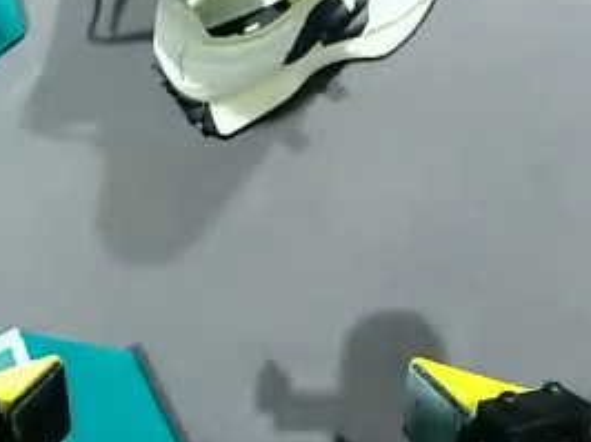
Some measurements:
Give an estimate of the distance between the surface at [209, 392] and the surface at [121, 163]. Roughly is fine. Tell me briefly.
Roughly 21 cm in a straight line.
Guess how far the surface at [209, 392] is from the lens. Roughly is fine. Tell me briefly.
Maybe 32 cm.
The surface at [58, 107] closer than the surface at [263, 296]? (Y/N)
N.
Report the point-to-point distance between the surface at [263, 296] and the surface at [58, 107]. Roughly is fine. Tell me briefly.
28 cm
